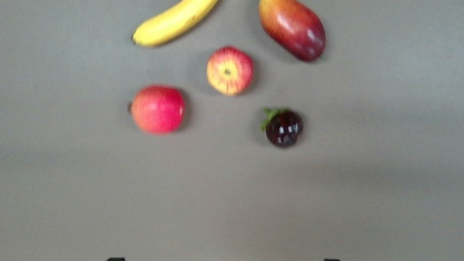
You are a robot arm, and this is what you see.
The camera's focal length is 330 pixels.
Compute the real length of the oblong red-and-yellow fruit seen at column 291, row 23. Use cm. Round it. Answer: 12
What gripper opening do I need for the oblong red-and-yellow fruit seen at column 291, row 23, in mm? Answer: 62
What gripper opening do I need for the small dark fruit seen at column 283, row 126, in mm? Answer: 63
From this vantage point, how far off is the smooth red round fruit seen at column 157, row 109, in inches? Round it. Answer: 19
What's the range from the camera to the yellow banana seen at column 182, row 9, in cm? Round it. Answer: 49
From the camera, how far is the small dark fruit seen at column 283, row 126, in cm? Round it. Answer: 50
